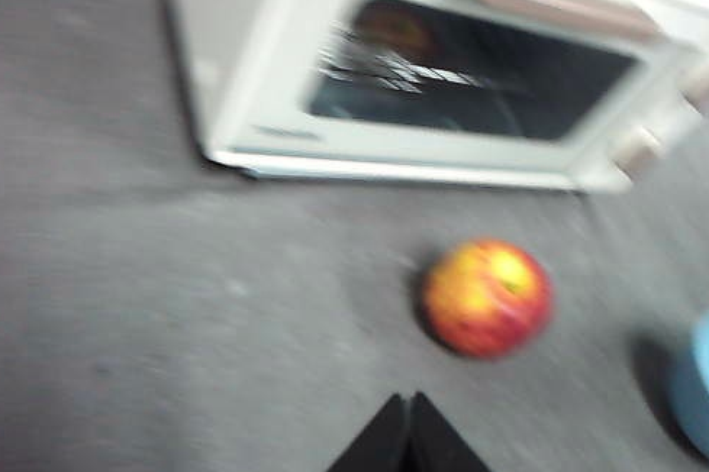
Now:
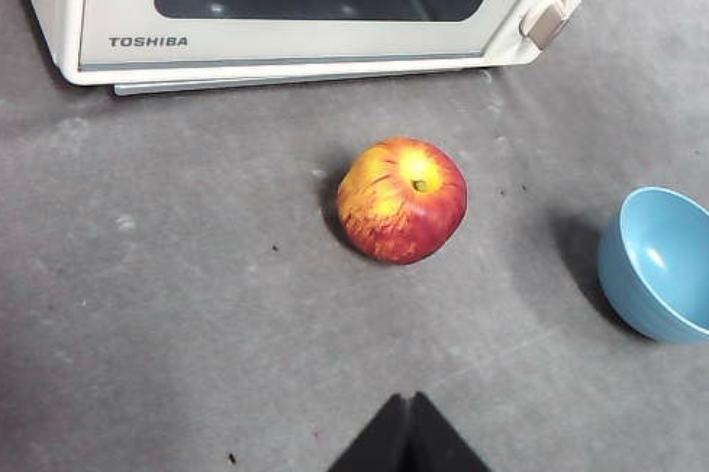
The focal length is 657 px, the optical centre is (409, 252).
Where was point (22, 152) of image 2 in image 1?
[160, 216]
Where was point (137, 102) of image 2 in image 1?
[264, 184]
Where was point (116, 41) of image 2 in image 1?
[260, 130]
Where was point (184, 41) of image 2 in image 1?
[316, 136]
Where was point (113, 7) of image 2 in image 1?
[264, 101]
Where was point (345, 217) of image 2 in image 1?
[434, 308]
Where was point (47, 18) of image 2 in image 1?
[203, 105]
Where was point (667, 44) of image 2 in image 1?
out of view
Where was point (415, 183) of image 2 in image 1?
[504, 282]
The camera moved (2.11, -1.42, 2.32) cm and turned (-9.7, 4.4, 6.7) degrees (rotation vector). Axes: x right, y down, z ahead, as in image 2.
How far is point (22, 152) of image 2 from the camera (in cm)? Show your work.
Match in image 1: (160, 216)
Lens distortion: small
With the camera's turn undone = (160, 216) rotated by (9.7, -4.4, -6.7) degrees = (85, 134)
Disparity in x = 85 - 22 = 63 px
Pixels from centre = 85 - 409 = -324 px
Depth = (focal length * move right - pixels from centre * move ahead) / disparity = (657 * 2.11 - (-324) * 2.32) / 63 = (1386.27 - (-751.68)) / 63 = 2137.95 / 63 = 33.9 cm
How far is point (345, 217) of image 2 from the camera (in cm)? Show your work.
Match in image 1: (434, 308)
Lens distortion: small
With the camera's turn undone = (434, 308) rotated by (9.7, -4.4, -6.7) degrees = (383, 196)
Disparity in x = 383 - 345 = 38 px
Pixels from centre = 383 - 409 = -26 px
Depth = (focal length * move right - pixels from centre * move ahead) / disparity = (657 * 2.11 - (-26) * 2.32) / 38 = (1386.27 - (-60.32)) / 38 = 1446.59 / 38 = 38.1 cm
